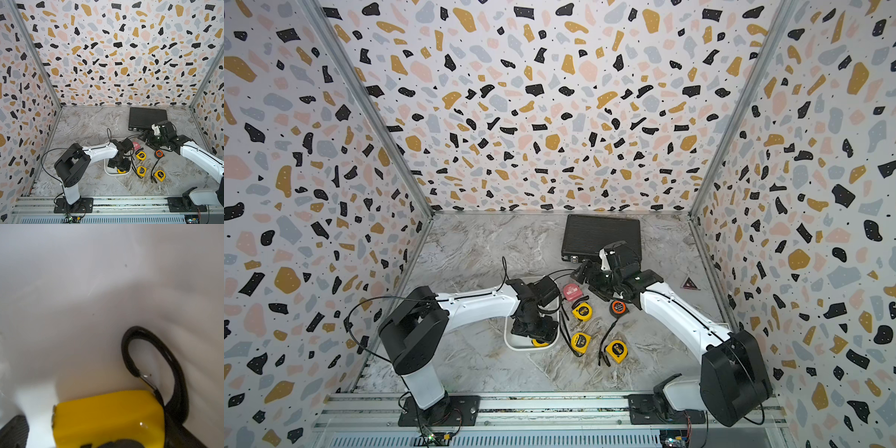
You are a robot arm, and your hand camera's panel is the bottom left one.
[request] In which direction and by how much should the end effector translate sideways to align with the yellow tape measure near (109,425) (cm)? Use signs: + is right.
[reply] +0.8
[request] So how far away from us is the yellow tape measure near (109,425) in this picture (cm)?
[reply] 7.5
